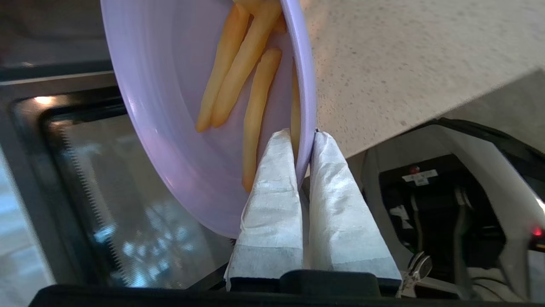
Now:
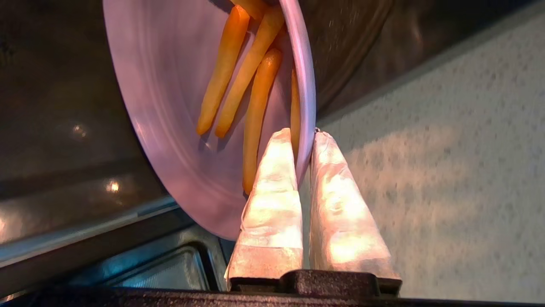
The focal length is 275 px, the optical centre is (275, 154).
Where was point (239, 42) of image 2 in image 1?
moved
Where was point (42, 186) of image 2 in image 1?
[74, 44]
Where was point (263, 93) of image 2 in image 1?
moved
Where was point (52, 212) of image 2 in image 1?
[81, 58]
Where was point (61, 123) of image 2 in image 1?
[80, 12]
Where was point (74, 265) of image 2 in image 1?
[99, 90]
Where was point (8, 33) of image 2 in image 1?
out of view
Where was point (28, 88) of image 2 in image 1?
out of view
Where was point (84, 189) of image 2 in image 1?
[99, 49]
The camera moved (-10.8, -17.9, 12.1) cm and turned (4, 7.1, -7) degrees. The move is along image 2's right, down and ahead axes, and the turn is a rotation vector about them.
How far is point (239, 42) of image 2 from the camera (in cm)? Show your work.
Same point in image 1: it moved, so can't triangulate
Depth by eye ≈ 14.7 cm
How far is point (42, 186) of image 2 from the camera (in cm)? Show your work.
Same point in image 1: (74, 44)
Lens distortion: small
Corrected for the turn = (74, 44) rotated by (-4, -7.1, 7) degrees = (39, 29)
Disparity in y = 29 - 186 = -157 px
Pixels from centre = 29 - 154 = -125 px
Depth = (focal length × move down - pixels from centre × move ahead) / disparity = (275 × (-17.9) - (-125) × 12.1) / (-157) = (-4922.5 - (-1512.5)) / (-157) = -3410 / (-157) = 21.7 cm
